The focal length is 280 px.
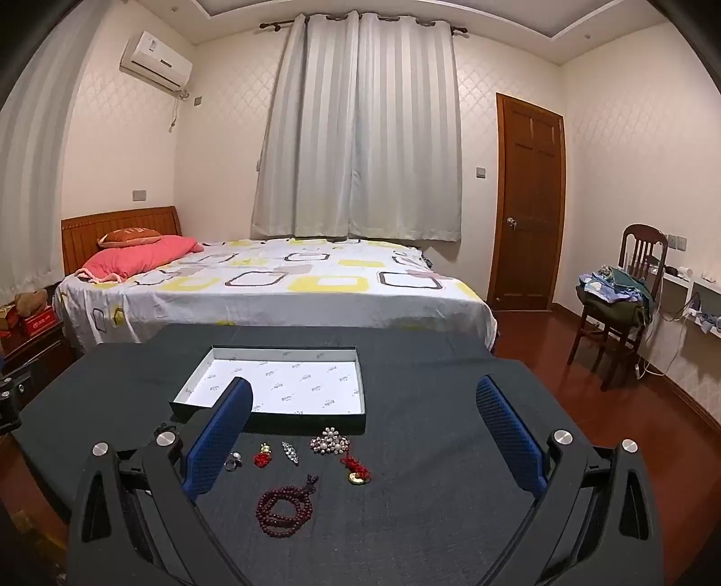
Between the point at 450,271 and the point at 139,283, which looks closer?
the point at 139,283

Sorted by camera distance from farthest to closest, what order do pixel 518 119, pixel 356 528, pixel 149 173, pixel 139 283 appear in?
pixel 518 119, pixel 149 173, pixel 139 283, pixel 356 528

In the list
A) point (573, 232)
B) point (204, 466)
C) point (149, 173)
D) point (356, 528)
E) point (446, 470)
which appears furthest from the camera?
point (573, 232)

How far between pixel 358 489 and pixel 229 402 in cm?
28.1

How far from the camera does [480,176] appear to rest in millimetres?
2023

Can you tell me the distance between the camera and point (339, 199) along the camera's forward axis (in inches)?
78.29

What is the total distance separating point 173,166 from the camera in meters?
1.898

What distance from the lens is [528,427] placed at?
7.3 centimetres

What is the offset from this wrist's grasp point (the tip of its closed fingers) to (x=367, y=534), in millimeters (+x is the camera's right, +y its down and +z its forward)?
(2, 217, 94)

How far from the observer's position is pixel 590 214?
1801mm

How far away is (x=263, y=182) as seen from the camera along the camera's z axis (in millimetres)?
1958

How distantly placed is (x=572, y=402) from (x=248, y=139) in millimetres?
2961

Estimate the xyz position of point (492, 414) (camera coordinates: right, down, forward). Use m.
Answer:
(0.051, 0.044, 0.094)

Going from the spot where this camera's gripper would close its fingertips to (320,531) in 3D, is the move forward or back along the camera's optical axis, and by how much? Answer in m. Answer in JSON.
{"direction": "forward", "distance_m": 0.095}

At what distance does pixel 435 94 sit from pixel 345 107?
0.750 metres

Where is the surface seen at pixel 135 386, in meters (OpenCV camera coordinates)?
(-0.478, 0.175, 0.412)

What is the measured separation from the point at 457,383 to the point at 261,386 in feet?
1.239

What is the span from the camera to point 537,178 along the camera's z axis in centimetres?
200.4

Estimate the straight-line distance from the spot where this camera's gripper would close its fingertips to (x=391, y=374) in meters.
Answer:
0.430

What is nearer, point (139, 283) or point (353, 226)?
point (139, 283)

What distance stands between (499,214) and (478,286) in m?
0.676

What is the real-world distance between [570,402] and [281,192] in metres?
2.418

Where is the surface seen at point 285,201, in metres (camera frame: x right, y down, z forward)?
(-0.621, -0.794, 2.019)

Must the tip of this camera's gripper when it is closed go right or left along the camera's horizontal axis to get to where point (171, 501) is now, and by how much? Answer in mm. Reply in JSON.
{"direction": "left", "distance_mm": 47}

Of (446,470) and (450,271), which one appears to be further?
(450,271)

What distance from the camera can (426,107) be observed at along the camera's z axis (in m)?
1.780

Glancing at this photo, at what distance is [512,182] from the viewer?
6.626 ft
